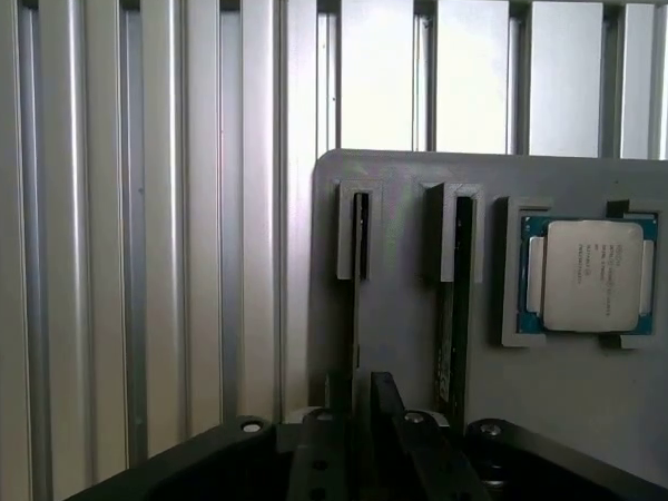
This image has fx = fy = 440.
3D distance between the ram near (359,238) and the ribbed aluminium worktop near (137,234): 0.095 m
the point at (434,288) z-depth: 0.177 m
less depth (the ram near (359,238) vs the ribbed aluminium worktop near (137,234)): The ram
